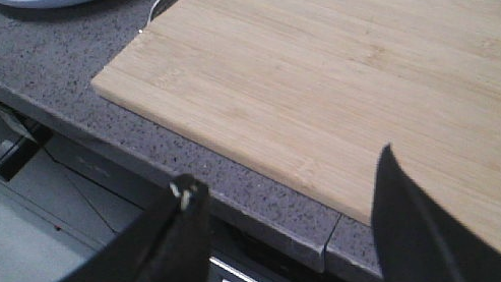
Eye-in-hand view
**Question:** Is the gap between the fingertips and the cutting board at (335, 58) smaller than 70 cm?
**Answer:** yes

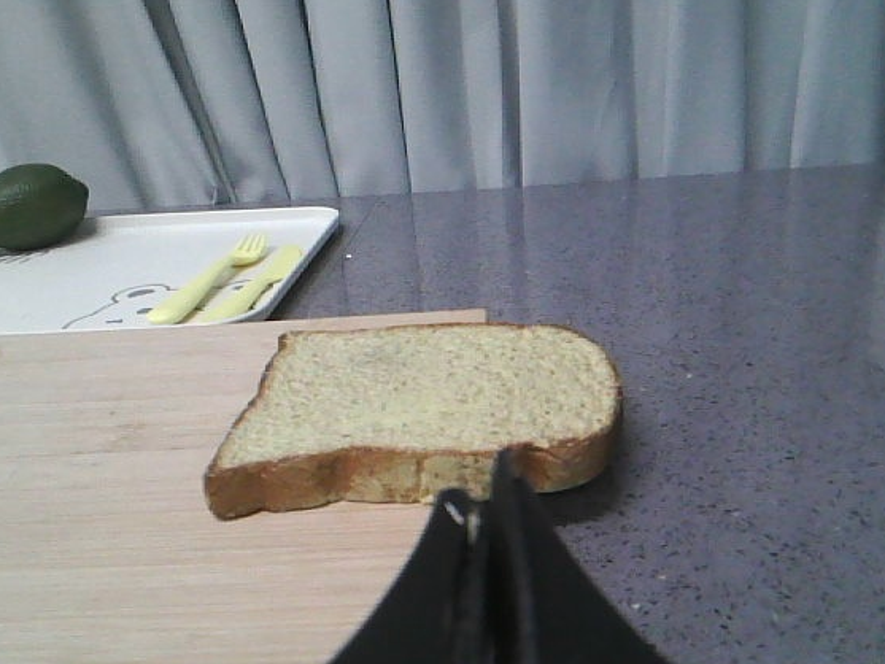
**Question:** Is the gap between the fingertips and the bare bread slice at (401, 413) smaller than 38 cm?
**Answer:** yes

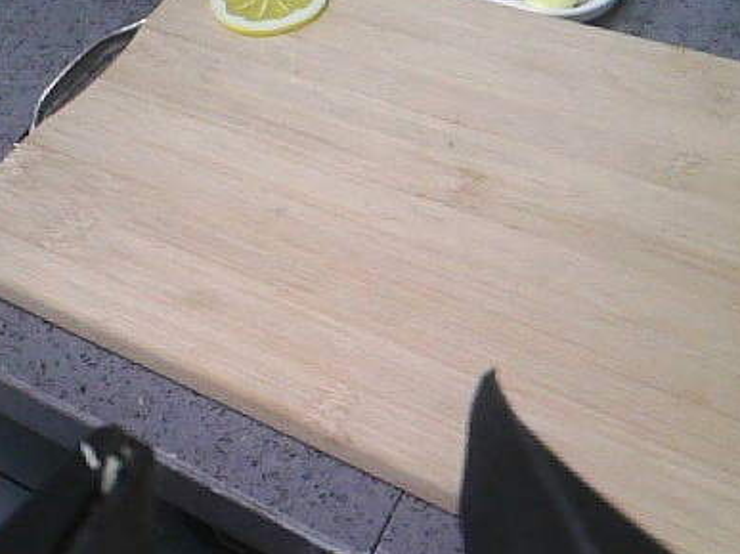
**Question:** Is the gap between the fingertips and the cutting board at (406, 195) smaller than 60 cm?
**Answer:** yes

